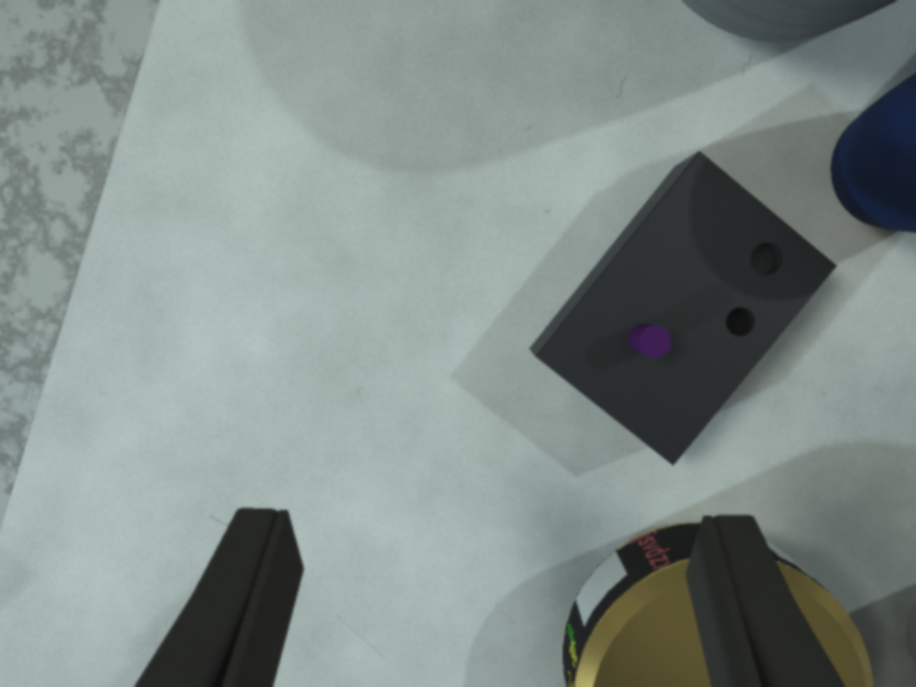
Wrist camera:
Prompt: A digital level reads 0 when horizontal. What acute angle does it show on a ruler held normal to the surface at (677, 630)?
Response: Approx. 90 degrees.

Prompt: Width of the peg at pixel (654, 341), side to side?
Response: Approx. 0.3 inches.

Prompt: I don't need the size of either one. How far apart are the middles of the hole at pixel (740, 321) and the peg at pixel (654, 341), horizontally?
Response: Approx. 1.1 inches.

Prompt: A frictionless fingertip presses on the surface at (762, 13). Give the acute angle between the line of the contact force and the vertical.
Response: Approx. 83 degrees.

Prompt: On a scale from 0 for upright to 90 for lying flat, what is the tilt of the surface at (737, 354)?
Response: Approx. 90 degrees.

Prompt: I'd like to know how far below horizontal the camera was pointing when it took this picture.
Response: Approx. 85 degrees.

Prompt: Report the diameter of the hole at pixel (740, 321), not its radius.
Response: Approx. 0.3 inches.

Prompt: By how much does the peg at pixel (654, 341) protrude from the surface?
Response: Approx. 0.5 inches.

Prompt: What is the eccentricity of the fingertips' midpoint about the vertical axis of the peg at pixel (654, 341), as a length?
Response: Approx. 2.0 inches.

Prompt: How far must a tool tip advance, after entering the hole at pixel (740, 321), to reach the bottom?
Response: Approx. 0.5 inches.

